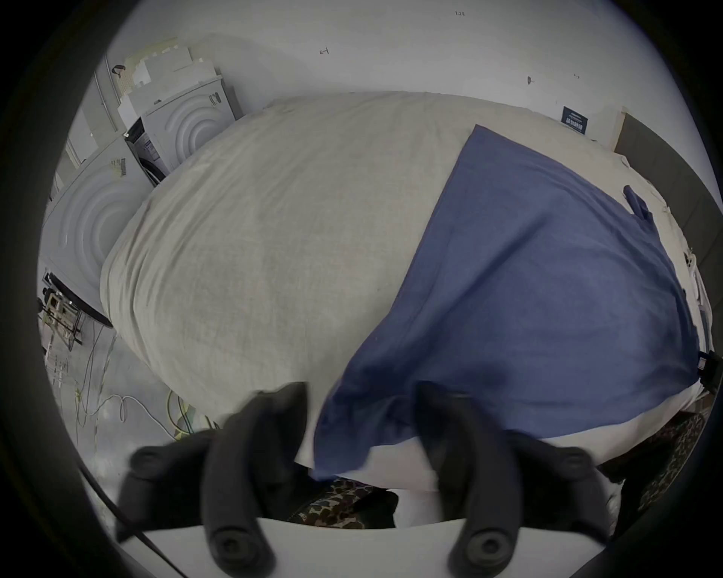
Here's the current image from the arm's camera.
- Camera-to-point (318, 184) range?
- 0.24m
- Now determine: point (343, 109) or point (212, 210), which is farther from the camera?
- Point (343, 109)
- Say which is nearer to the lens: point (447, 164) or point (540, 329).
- Point (540, 329)
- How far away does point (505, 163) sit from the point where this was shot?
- 0.25m
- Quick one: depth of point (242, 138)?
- 0.46m
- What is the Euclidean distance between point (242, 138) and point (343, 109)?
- 0.30m
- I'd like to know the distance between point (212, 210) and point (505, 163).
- 0.46m
